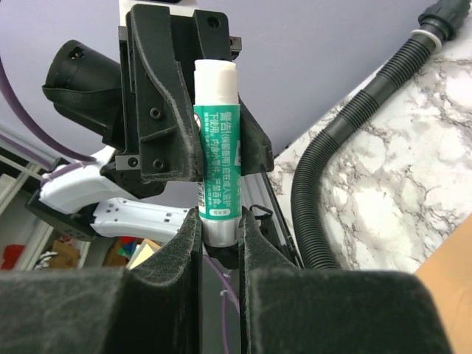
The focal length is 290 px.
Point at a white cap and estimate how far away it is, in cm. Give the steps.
Pixel: (215, 75)
Opposite edges: (216, 60), (216, 105)
Apparent span = 105 - 60 = 45 px
Actual span ~ 1.7 cm
Distance = focal length * actual span / apparent span = 290 * 1.7 / 45 = 11.0 cm
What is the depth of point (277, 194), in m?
0.61
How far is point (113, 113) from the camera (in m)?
0.24
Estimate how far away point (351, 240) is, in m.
0.43
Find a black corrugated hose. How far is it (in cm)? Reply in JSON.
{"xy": [441, 20], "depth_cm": 46.0}
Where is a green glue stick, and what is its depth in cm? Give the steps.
Pixel: (217, 108)
Opposite edges: (216, 60), (219, 247)
Apparent span = sqrt((219 - 216)**2 + (247 - 60)**2) = 187 px
Actual span ~ 7.5 cm
Distance = focal length * actual span / apparent span = 290 * 7.5 / 187 = 11.6 cm
